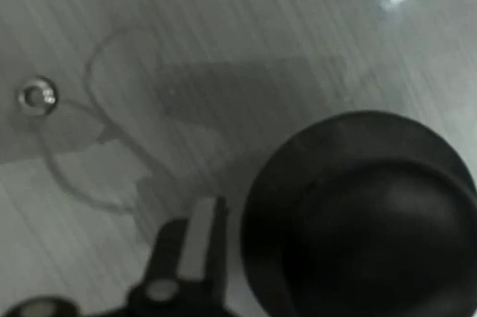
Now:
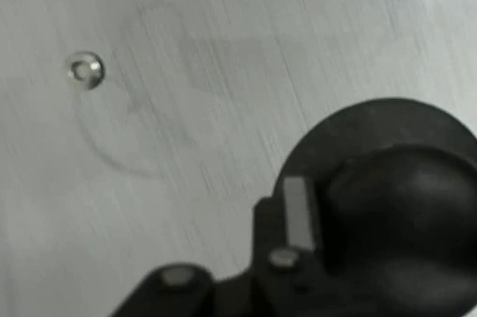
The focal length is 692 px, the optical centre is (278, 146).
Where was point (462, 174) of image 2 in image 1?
moved
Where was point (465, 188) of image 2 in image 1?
moved
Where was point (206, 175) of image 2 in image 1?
out of view
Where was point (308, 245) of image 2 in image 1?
on the gripper
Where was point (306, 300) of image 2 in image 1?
on the gripper
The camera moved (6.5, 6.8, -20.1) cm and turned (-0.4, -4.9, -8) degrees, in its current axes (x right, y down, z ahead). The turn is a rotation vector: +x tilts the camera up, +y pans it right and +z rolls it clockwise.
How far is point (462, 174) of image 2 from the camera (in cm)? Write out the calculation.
Same point in image 1: it moved, so can't triangulate
Estimated depth ≈ 15.1 cm
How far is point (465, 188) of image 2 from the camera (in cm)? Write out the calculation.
Same point in image 1: it moved, so can't triangulate
Estimated depth ≈ 15.0 cm
